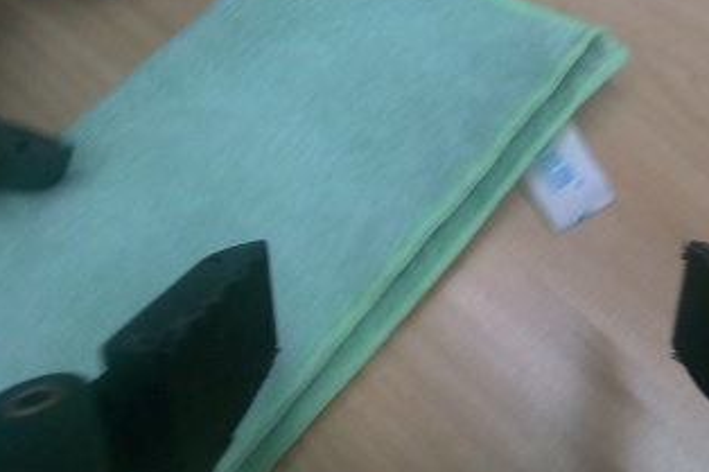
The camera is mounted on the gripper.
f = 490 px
A grasp on the small white label requires a jaw opening of about 21mm.
The distance from the green cloth at (333, 125) to the small white label at (565, 179) is 72mm.
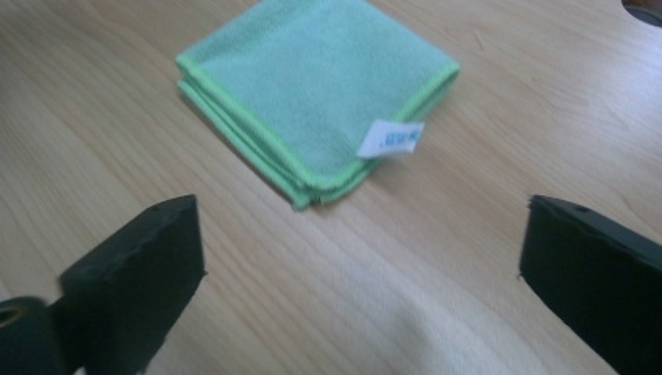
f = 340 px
The distance from the small white label at (392, 138) to the green cloth at (313, 67) is 70mm.
